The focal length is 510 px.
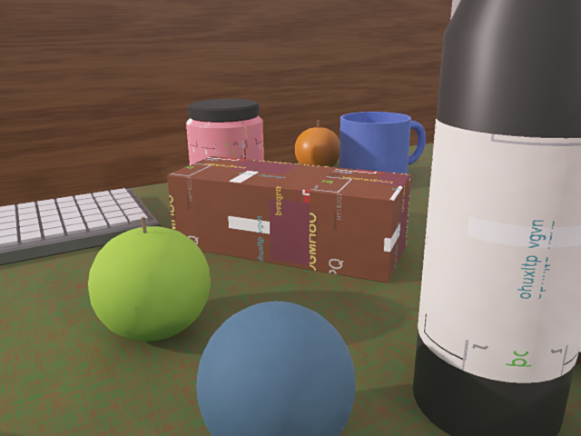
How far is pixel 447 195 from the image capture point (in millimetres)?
221

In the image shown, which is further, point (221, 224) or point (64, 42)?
point (64, 42)

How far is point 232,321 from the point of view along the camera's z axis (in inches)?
8.91

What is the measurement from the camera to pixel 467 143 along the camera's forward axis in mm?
206

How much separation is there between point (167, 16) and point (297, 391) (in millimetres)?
710

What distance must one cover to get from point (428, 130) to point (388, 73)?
0.170 metres

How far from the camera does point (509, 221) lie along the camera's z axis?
20.3 cm

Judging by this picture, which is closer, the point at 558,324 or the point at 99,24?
the point at 558,324

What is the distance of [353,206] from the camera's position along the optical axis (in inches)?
15.27

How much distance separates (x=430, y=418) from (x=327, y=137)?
46.8 cm

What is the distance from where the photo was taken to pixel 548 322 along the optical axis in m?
0.216

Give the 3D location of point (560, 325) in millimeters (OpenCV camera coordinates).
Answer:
(116, 46, 218)

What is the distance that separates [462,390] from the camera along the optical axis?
0.783 feet

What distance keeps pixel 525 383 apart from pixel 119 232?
0.370 metres

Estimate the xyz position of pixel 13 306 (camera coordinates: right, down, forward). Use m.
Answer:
(-0.204, 0.065, 0.374)

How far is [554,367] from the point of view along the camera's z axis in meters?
0.226

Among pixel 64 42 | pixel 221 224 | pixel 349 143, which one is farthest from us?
pixel 64 42

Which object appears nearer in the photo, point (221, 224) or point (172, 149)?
point (221, 224)

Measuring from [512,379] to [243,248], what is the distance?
10.23 inches

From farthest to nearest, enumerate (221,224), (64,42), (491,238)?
(64,42) → (221,224) → (491,238)

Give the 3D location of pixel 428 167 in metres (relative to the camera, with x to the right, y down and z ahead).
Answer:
(0.194, -0.071, 0.718)

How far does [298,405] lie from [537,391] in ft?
0.368

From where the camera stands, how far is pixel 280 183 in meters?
0.416
